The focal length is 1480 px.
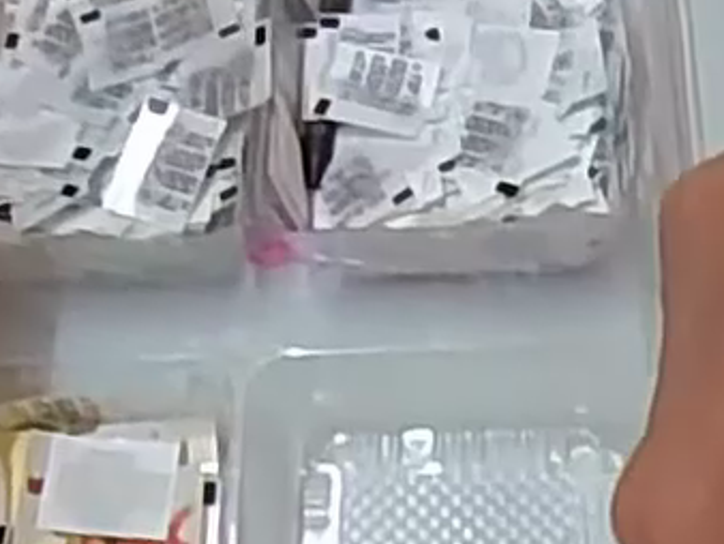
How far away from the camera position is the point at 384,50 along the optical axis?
0.41 meters

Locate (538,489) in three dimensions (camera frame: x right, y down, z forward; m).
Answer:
(0.044, 0.053, 0.369)

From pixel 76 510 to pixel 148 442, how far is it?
24 millimetres

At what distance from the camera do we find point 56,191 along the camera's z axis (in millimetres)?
388

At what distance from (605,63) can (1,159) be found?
0.541 ft

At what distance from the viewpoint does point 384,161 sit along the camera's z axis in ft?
1.30

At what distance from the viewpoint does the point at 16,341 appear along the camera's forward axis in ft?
1.29

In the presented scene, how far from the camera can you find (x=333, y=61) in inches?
16.19

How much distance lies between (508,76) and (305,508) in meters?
0.13

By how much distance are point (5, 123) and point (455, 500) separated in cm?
15.7

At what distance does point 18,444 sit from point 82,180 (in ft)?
0.23

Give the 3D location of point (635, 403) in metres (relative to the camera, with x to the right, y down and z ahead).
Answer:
(0.068, 0.033, 0.373)

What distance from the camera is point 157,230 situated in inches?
14.91

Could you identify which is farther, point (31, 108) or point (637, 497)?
point (31, 108)

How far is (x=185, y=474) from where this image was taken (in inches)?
14.38

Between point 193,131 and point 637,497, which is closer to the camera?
point 637,497

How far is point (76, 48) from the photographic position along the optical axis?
1.350 feet

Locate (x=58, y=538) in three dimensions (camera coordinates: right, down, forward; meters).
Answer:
(-0.073, 0.064, 0.363)

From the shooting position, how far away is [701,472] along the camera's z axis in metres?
0.19

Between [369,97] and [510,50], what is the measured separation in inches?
1.62
